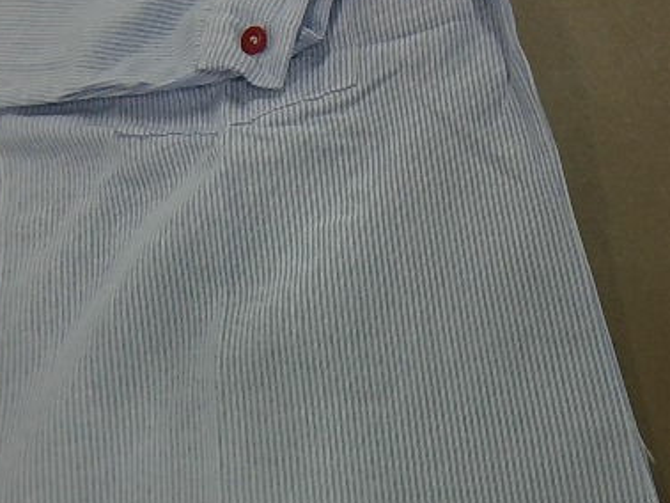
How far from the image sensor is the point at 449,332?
0.32 metres

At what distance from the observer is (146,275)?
1.173ft

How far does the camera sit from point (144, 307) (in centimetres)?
35.2

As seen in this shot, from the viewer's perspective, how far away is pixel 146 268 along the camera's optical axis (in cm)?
35.9

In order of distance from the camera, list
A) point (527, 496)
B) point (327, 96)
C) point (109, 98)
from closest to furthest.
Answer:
point (527, 496) → point (327, 96) → point (109, 98)

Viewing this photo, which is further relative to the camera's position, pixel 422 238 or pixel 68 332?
pixel 68 332

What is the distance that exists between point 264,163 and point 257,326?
0.07 m

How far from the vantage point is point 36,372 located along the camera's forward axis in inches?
13.92

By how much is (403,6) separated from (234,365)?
180mm

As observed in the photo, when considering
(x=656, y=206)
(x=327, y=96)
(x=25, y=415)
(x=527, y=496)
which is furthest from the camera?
(x=327, y=96)

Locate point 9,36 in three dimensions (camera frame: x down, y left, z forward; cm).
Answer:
(-10.5, 15.8, 43.2)

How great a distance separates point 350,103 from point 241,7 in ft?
0.25

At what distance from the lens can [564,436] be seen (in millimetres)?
287

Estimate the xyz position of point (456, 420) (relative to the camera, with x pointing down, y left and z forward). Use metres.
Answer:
(0.063, -0.045, 0.301)

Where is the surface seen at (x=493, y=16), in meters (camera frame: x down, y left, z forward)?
(-0.105, -0.071, 0.368)

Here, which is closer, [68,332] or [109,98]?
[68,332]

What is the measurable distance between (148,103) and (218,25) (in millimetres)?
49

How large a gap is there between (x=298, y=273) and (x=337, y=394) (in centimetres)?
5.5

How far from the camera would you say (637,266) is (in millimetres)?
308

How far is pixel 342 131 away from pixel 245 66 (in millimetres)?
57

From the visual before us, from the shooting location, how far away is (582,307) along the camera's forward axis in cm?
30.3

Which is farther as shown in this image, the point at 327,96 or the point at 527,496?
the point at 327,96

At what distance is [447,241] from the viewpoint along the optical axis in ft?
1.09
